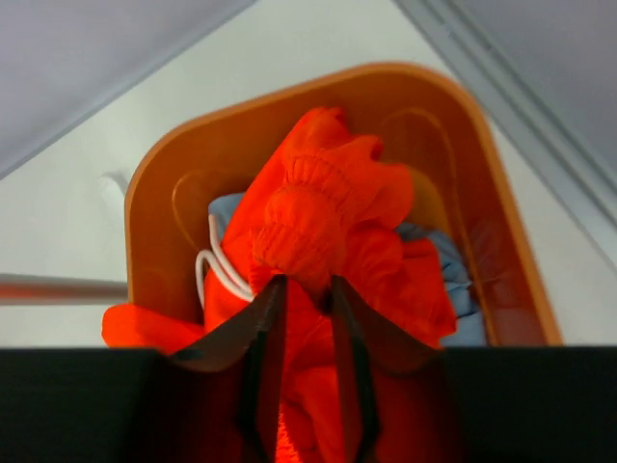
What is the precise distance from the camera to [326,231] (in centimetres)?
16.6

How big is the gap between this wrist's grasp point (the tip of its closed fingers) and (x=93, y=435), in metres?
0.12

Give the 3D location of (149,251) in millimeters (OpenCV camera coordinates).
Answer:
(-133, 13, 309)

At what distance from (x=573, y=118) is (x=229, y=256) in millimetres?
396

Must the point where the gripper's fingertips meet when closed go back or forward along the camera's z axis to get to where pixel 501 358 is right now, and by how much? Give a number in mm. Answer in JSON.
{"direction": "back", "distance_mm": 112}

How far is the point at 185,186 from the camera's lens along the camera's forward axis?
13.52 inches

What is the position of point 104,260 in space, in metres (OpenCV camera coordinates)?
(-0.272, 0.033, 0.491)

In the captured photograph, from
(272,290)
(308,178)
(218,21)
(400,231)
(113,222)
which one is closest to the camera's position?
(272,290)

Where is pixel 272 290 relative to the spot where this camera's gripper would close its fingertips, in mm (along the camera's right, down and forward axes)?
(-12, 0, -18)

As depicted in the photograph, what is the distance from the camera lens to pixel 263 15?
521 millimetres

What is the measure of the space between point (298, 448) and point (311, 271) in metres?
0.14

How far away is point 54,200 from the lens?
0.54 meters

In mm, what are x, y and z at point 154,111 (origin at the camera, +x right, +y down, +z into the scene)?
(-221, -174, 526)

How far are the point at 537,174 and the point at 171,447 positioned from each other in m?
0.44

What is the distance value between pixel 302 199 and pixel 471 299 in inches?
8.68

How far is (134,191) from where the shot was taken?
298mm

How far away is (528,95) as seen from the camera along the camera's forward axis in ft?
1.41

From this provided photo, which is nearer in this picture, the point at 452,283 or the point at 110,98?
the point at 452,283

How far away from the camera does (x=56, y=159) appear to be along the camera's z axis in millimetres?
551

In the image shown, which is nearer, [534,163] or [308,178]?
[308,178]

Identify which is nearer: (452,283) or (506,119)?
(452,283)

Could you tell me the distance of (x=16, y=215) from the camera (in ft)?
1.79

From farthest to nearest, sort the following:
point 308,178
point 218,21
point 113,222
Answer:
point 218,21 → point 113,222 → point 308,178

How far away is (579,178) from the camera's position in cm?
38.5

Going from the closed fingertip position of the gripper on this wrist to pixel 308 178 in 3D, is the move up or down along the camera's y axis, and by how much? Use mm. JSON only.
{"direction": "up", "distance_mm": 47}

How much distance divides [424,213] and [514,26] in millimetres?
250

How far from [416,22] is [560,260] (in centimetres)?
33.2
